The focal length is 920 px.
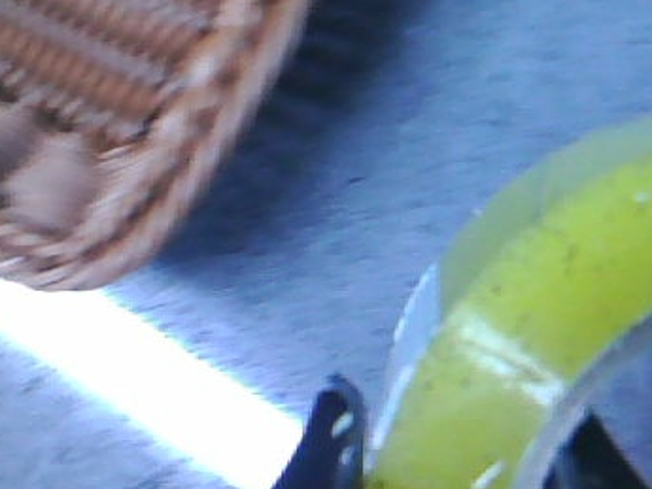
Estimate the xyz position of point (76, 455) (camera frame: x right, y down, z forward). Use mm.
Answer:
(-75, 64, 297)

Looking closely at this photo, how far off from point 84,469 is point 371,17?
16.7 centimetres

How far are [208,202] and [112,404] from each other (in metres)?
0.069

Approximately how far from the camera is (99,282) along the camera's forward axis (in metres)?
0.235

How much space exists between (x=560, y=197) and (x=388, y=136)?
21.4 cm

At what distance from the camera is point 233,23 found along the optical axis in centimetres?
23.4

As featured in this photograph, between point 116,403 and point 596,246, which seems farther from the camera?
point 116,403

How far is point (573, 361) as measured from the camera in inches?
3.23

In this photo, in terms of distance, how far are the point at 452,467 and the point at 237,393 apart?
21.2cm

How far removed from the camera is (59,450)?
0.298 m

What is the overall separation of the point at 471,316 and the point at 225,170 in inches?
8.81

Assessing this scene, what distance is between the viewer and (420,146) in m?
0.291

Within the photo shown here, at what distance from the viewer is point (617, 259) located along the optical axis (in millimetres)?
80

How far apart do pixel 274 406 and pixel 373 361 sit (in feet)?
0.108

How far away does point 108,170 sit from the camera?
0.924 feet

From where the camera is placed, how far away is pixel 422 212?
28.8cm

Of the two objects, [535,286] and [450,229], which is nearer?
[535,286]

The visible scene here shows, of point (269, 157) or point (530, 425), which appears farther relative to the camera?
point (269, 157)

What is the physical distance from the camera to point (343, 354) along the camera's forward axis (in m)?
0.288

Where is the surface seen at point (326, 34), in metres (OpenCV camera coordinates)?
(0.000, -0.068, 0.299)

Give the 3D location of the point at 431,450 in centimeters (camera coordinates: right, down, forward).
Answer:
(1.0, 1.9, 8.4)
